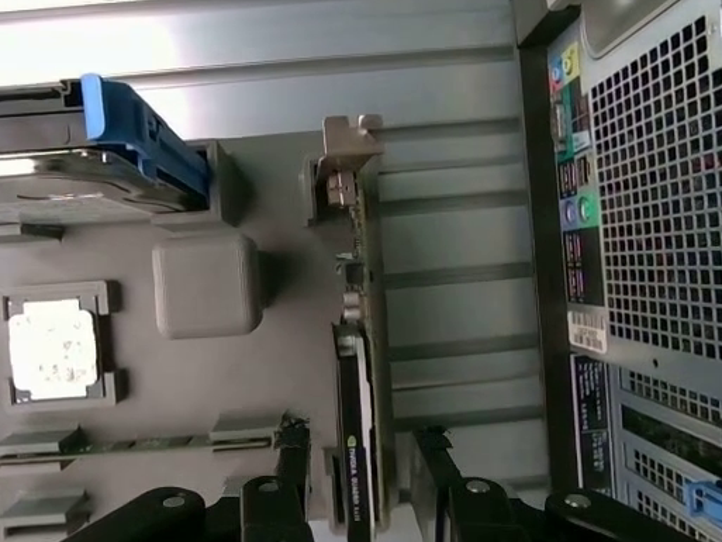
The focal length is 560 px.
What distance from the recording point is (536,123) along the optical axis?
0.947 feet

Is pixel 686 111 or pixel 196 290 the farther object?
pixel 686 111

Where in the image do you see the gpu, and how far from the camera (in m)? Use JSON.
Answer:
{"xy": [358, 356], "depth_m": 0.221}

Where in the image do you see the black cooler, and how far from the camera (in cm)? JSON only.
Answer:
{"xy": [358, 492], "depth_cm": 22.3}

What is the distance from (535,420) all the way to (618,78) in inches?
6.97

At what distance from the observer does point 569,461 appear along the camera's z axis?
295mm

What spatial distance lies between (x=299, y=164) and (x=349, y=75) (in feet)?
0.18

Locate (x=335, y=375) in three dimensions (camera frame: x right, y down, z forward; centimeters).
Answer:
(-1.0, 4.2, 22.4)

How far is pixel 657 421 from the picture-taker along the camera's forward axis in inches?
10.06

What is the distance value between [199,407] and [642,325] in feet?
0.70

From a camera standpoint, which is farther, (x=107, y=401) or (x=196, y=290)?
(x=107, y=401)

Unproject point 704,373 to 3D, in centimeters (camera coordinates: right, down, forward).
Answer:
(11.7, 3.5, 19.3)

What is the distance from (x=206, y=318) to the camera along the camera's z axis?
6.02 inches

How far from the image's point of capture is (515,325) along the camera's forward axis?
1.003ft

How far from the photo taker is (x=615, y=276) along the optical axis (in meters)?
0.24

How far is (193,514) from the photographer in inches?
3.71

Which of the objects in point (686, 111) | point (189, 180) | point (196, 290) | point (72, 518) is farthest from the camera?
point (72, 518)

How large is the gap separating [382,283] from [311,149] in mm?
81

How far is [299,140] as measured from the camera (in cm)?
29.5
